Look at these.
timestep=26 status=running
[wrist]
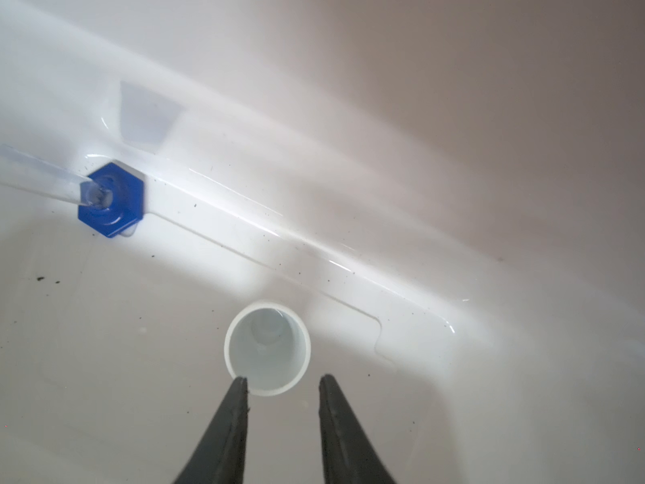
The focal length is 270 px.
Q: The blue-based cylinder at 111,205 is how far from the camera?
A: approx. 14.5 cm
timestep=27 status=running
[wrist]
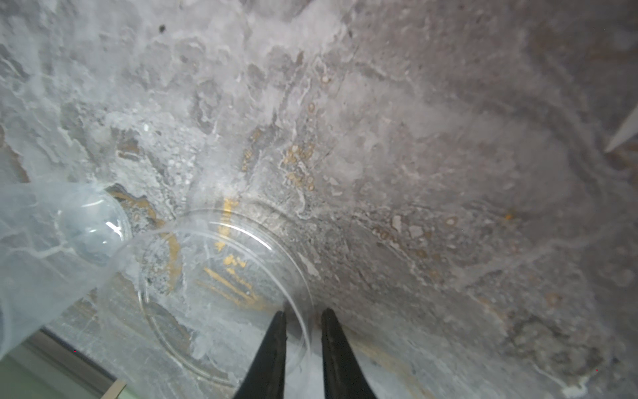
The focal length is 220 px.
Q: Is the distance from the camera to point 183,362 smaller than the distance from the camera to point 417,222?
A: no
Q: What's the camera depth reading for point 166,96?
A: approx. 8.7 cm
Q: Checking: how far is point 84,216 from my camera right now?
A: approx. 10.7 cm
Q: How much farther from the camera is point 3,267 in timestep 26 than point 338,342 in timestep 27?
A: 6.9 cm
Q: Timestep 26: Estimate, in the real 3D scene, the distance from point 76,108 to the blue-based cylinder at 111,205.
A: approx. 6.4 cm
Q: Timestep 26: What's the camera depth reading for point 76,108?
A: approx. 14.7 cm
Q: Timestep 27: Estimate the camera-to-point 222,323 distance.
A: approx. 10.7 cm
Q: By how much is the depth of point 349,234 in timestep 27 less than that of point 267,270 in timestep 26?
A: 8.3 cm
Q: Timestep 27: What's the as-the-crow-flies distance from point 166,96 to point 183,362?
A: approx. 12.2 cm
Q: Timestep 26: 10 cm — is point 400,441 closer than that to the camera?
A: no
